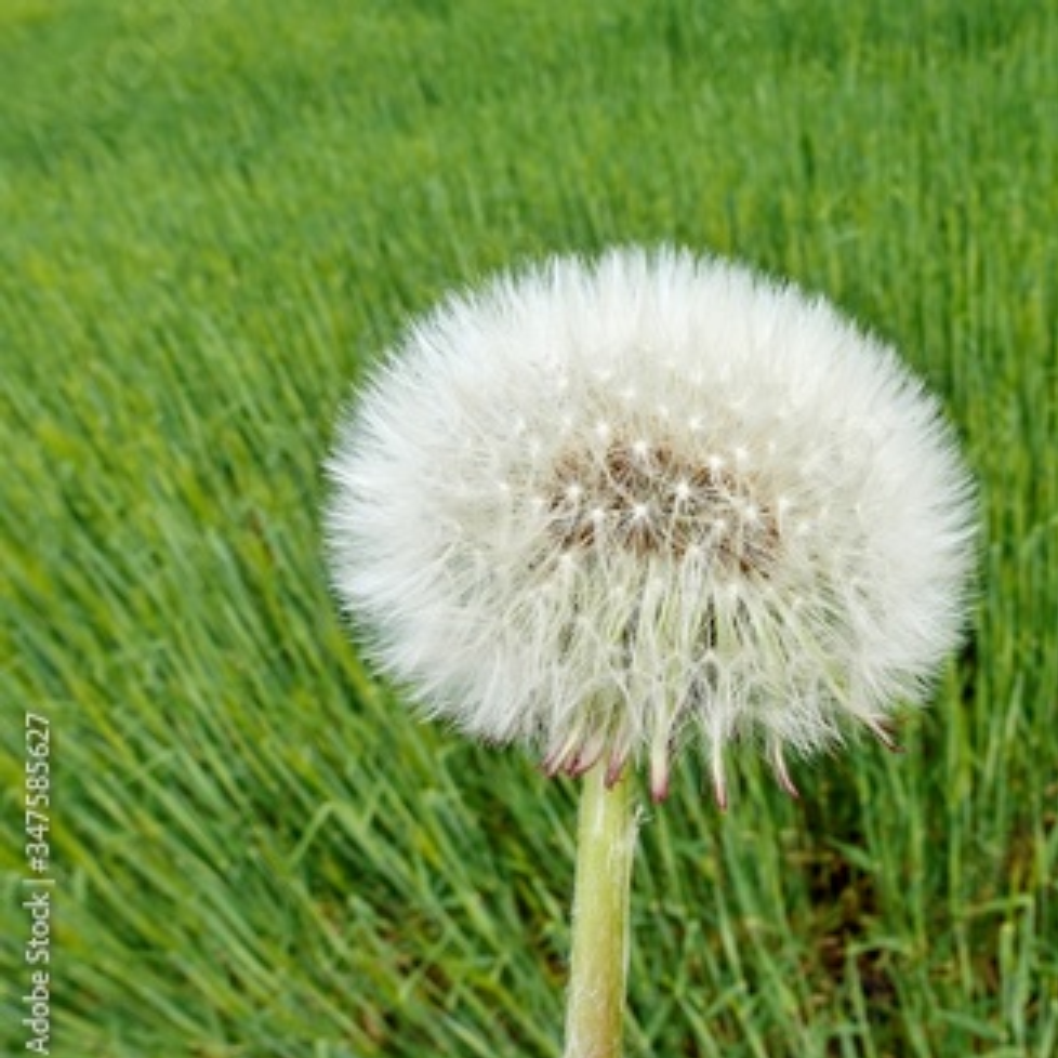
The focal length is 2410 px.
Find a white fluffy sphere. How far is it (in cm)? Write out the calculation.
Location: (653, 517)
Opposite edges: (335, 478), (971, 556)
Size in the image = sqrt((971 - 335)^2 + (556 - 478)^2) = 641 px
True size: about 4.8 cm
Depth = focal length * true size / size in the image = 2410 * 4.8 / 641 = 18.0 cm
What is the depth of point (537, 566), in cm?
17.4
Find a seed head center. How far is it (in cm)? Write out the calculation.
Location: (660, 507)
Opposite edges: (546, 485), (780, 533)
Size in the image = sqrt((780 - 546)^2 + (533 - 485)^2) = 239 px
True size: about 1.7 cm
Depth = focal length * true size / size in the image = 2410 * 1.7 / 239 = 17.1 cm
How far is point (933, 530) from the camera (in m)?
0.184
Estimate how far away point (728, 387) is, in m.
0.179
